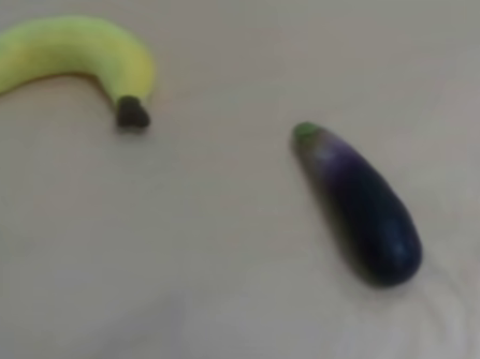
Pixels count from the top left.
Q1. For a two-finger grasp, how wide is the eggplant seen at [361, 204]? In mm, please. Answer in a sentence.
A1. The estimated width of the eggplant seen at [361, 204] is 55 mm.

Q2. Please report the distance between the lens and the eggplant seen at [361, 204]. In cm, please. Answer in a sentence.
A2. The eggplant seen at [361, 204] sits 45 cm from the camera.

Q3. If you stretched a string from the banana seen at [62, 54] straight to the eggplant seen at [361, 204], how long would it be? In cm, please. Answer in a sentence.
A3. From the banana seen at [62, 54] to the eggplant seen at [361, 204] it is 31 cm.

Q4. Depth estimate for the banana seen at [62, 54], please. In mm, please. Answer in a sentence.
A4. The camera is separated from the banana seen at [62, 54] by 584 mm.

